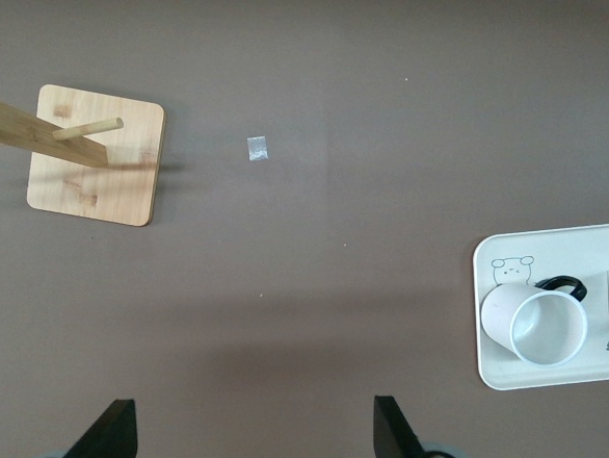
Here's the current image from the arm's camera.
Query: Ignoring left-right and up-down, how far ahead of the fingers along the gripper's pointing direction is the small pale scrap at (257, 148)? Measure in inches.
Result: 15.0 inches forward.
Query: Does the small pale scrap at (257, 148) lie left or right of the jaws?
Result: Left, judging by the image.
